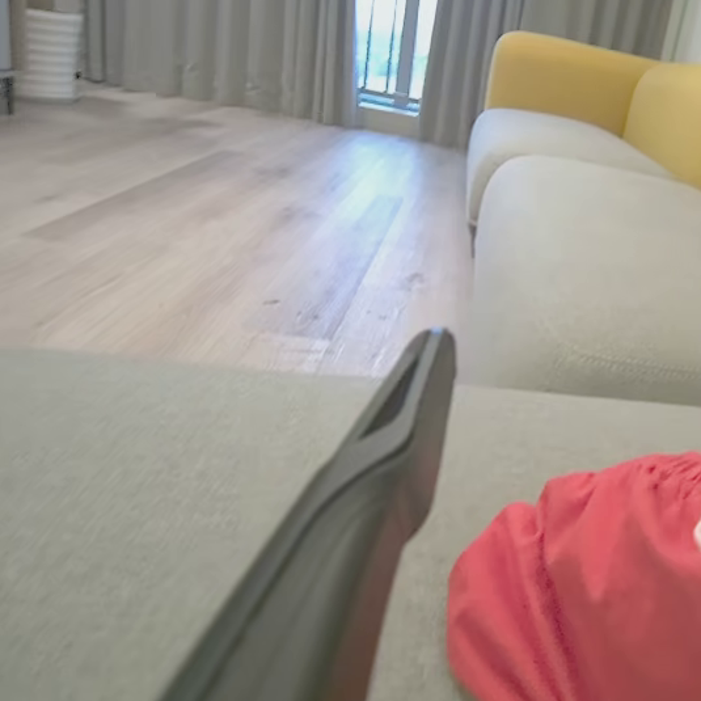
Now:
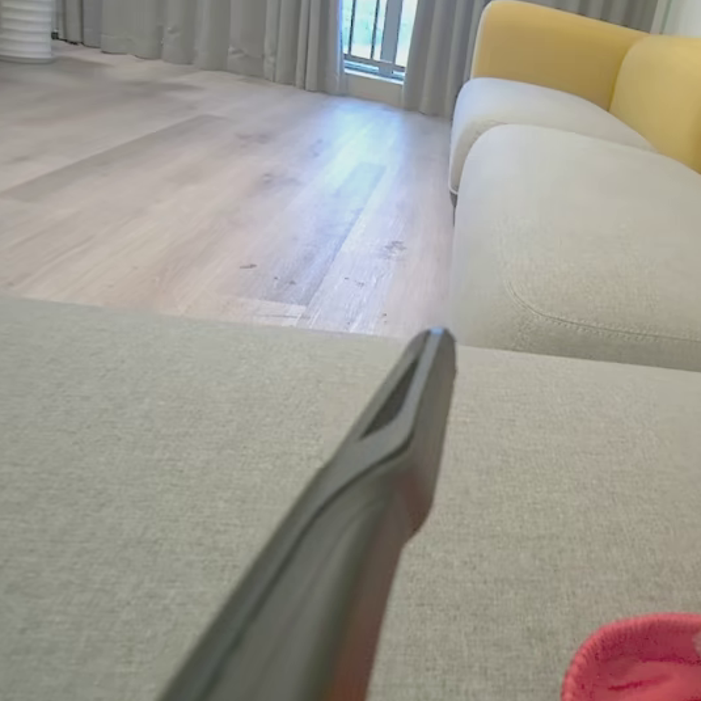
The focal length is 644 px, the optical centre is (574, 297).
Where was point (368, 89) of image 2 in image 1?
[384, 122]
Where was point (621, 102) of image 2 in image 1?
[635, 131]
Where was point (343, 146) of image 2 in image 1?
[361, 178]
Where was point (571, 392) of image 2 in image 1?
[616, 437]
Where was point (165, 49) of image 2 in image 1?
[185, 86]
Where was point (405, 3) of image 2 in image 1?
[419, 36]
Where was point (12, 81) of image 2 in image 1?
[37, 121]
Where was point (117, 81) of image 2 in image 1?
[139, 119]
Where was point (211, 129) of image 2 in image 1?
[231, 164]
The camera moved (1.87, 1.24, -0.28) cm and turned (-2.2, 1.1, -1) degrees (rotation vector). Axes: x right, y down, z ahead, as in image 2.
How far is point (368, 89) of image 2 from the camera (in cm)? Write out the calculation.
Match in image 1: (384, 122)
Lens distortion: small
Corrected for the turn = (384, 122) rotated by (2.2, -1.1, 1) degrees = (372, 91)
Parallax in x = 372 − 368 = 4 px, too small to triangulate
Depth ≈ 350.4 cm
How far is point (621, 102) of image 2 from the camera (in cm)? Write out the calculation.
Match in image 1: (635, 131)
Lens distortion: small
Corrected for the turn = (635, 131) rotated by (2.2, -1.1, 1) degrees = (626, 106)
Parallax in x = 626 − 621 = 5 px, too small to triangulate
Depth ≈ 257.5 cm
